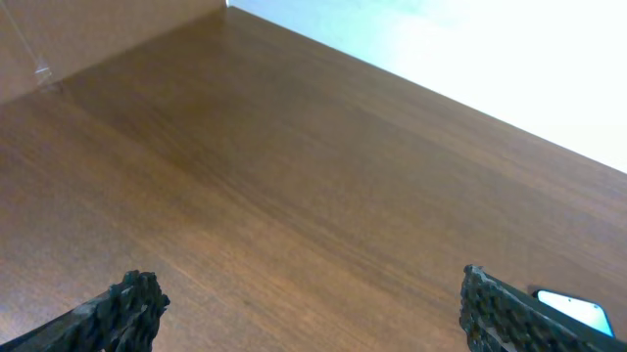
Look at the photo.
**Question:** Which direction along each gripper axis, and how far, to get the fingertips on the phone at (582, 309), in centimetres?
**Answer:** You'd move 29.6 centimetres to the right, 21.2 centimetres down and 17.7 centimetres forward.

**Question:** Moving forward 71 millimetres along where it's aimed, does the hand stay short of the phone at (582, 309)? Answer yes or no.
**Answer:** yes

